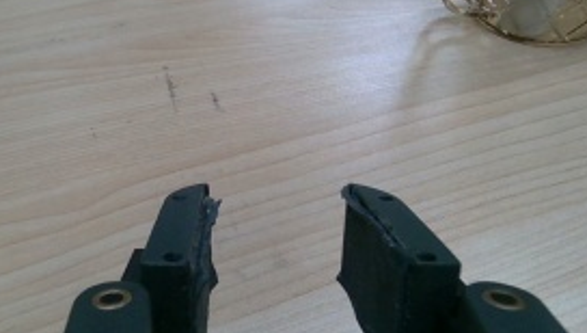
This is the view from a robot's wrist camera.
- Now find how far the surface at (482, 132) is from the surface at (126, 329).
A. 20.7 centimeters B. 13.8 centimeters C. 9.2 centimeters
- A. 20.7 centimeters
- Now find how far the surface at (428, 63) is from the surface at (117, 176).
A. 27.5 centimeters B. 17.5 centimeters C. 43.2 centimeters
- B. 17.5 centimeters
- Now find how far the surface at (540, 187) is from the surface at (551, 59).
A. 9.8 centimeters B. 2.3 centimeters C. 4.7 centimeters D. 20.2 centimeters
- A. 9.8 centimeters
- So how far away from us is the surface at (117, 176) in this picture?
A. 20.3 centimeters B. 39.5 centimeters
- A. 20.3 centimeters
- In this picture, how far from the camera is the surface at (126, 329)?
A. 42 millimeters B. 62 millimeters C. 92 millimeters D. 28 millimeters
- B. 62 millimeters
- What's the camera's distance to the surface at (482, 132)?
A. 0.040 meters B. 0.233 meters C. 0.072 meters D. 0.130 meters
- B. 0.233 meters
